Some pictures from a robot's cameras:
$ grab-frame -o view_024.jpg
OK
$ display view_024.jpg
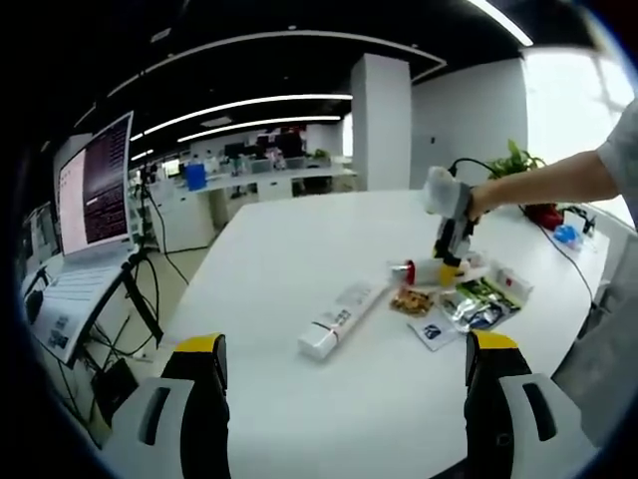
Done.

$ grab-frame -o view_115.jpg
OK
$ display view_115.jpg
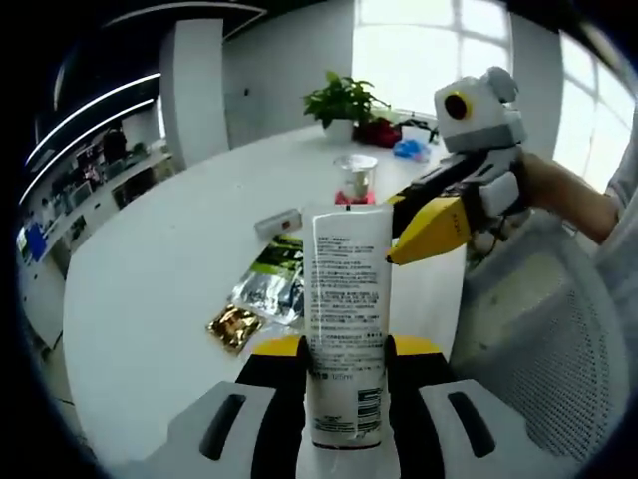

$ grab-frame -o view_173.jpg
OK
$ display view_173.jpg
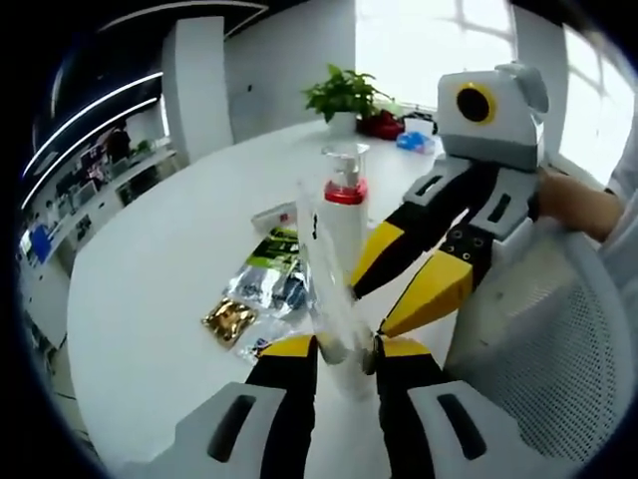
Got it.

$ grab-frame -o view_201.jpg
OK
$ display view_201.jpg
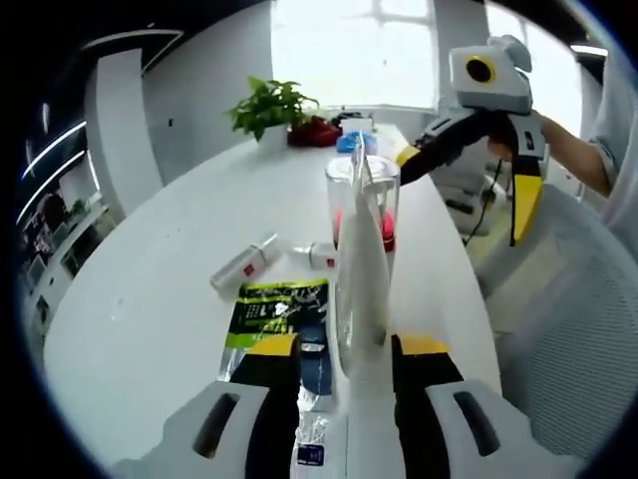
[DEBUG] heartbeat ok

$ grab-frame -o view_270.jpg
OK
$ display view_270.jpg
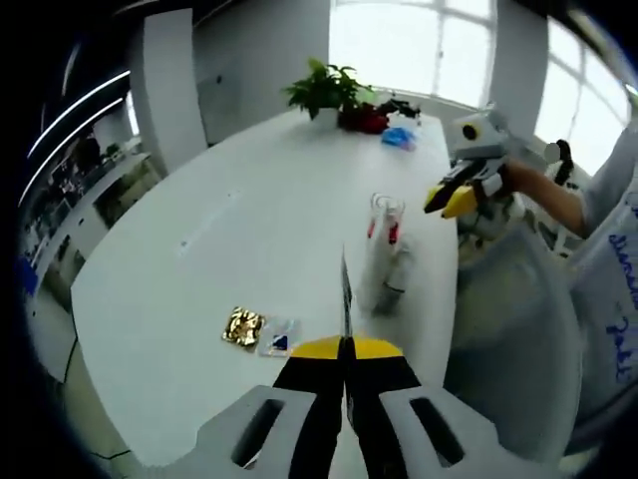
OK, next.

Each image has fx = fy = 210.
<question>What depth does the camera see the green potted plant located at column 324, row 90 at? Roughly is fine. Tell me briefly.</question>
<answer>The depth is 0.8m.</answer>
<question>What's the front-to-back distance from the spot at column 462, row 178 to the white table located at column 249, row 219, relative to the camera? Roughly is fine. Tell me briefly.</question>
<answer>The gap is 0.2m.</answer>
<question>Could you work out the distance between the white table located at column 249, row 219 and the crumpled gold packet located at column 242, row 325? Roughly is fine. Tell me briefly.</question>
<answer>~0.3m</answer>
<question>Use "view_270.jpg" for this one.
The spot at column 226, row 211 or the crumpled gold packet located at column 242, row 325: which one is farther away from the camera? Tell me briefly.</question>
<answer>That would be the spot at column 226, row 211.</answer>
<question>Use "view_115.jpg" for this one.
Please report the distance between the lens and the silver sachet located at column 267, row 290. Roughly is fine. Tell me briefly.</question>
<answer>Estimated at 0.3m.</answer>
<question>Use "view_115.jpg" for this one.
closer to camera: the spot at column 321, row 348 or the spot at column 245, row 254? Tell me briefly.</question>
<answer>Pretty sure it's the spot at column 321, row 348.</answer>
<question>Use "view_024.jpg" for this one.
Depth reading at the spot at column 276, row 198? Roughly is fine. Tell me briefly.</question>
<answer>The camera is 2.3m from the spot at column 276, row 198.</answer>
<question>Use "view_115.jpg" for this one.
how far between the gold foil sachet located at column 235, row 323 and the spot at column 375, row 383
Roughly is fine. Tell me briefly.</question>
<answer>0.2m or so.</answer>
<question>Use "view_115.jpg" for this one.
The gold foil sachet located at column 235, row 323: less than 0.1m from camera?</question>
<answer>no</answer>
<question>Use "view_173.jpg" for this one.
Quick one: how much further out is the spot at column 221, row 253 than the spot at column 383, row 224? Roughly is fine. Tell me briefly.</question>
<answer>by 0.2m</answer>
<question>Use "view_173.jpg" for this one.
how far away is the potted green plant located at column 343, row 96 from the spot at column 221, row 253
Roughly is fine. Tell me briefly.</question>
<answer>That's roughly 0.8m.</answer>
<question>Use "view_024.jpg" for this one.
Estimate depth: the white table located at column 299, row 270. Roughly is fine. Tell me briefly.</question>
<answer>The depth is 0.4m.</answer>
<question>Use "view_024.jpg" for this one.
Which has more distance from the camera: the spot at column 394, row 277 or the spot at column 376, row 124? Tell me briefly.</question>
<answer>The more distant is the spot at column 376, row 124.</answer>
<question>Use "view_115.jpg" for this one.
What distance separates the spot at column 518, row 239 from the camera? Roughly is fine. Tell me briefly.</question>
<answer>That's 0.2m.</answer>
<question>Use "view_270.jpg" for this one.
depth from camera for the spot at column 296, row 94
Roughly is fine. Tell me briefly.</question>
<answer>The camera is 0.8m from the spot at column 296, row 94.</answer>
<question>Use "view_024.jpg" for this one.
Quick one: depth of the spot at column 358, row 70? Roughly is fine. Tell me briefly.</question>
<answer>It's about 2.2m away.</answer>
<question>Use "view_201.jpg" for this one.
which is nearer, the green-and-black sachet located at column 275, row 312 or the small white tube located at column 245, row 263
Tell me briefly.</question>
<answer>The green-and-black sachet is closest.</answer>
